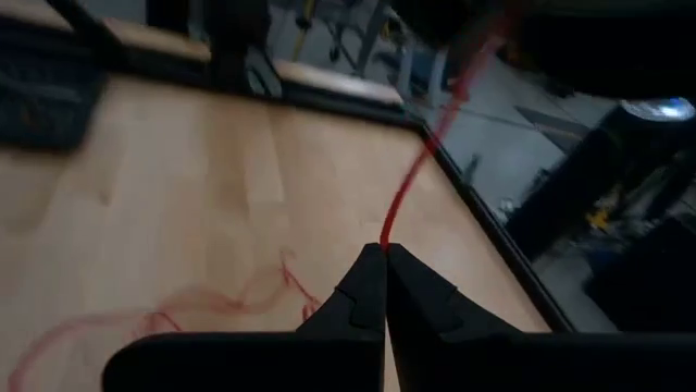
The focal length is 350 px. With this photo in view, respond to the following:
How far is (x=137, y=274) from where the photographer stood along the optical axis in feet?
0.96

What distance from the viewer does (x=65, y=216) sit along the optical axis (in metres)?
0.31

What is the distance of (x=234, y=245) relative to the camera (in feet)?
1.15

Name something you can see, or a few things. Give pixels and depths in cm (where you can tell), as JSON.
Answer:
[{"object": "wire", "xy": [386, 236]}, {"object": "short stretch", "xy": [409, 179]}, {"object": "table", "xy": [219, 299], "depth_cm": 30.2}]

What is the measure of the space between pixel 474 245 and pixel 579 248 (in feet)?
7.20

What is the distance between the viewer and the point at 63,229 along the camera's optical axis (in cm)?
29.6

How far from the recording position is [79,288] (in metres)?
0.27

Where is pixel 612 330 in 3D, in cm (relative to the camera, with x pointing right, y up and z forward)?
(132.0, -66.8, 176.3)

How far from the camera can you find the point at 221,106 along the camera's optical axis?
522mm

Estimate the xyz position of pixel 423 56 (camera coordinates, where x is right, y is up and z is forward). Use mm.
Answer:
(406, 794, 1974)

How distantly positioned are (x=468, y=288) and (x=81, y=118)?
1.562 feet

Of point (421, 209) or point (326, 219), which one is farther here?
point (421, 209)

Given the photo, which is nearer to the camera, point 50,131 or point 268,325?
point 268,325

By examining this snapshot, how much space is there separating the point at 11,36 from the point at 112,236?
1.077ft

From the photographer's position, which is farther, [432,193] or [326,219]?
[432,193]

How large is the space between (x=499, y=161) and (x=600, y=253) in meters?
1.05

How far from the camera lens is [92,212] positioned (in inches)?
12.49

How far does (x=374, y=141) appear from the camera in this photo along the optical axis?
2.027ft
